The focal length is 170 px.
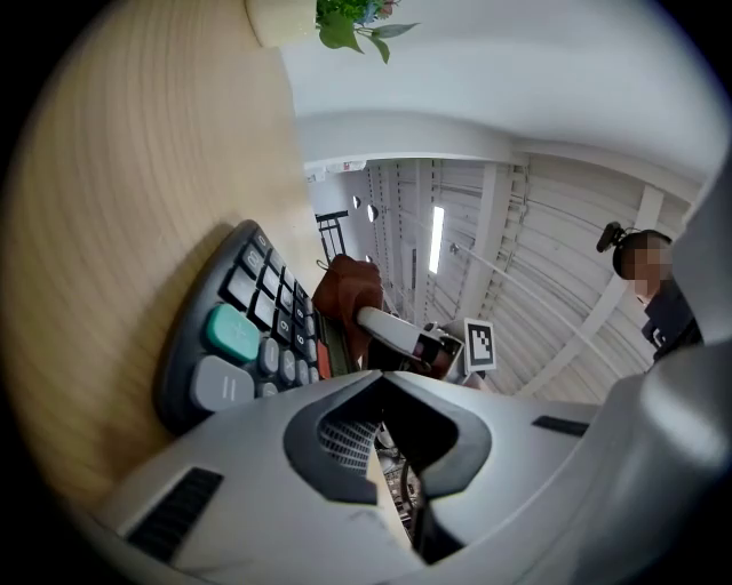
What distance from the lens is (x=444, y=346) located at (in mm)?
184

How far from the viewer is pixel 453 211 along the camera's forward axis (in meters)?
2.844

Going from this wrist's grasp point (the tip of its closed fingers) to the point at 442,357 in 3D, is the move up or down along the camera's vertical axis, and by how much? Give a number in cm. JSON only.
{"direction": "down", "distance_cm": 2.6}

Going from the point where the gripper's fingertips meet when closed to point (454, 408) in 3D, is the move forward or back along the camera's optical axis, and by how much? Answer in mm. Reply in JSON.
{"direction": "back", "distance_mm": 48}

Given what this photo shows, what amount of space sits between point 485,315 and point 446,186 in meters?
2.425

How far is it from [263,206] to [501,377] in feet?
11.879

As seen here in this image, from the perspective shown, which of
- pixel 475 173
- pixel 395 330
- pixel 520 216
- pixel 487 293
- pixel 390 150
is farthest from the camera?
pixel 487 293

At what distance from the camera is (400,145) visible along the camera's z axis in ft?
3.308

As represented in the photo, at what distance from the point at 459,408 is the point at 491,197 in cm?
235.1

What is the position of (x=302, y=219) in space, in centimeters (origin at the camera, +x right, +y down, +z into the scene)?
(-17.7, -15.0, 35.6)

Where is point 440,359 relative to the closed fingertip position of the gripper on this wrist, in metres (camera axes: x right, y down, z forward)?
(0.059, 0.028, 0.068)

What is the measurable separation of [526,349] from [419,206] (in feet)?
10.745

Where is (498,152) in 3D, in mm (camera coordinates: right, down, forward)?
(1094, -1254, 1178)

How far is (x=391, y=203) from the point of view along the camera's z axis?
4353 millimetres

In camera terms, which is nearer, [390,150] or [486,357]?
[486,357]

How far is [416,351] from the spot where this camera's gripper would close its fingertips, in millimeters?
78

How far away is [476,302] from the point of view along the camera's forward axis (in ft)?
8.792

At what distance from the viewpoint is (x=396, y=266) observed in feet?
16.066

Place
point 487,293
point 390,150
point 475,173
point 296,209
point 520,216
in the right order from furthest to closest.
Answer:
point 487,293
point 475,173
point 520,216
point 390,150
point 296,209

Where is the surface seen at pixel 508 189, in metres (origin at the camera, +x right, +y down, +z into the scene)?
(1.558, -1.192, 1.658)

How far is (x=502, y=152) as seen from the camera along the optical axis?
1187 mm

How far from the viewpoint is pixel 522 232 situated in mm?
1741

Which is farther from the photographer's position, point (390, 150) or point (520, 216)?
point (520, 216)

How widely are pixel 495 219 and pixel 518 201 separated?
374 mm

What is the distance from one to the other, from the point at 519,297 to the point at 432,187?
2.634 meters

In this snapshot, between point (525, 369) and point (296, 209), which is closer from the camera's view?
point (296, 209)

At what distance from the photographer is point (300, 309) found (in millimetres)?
127
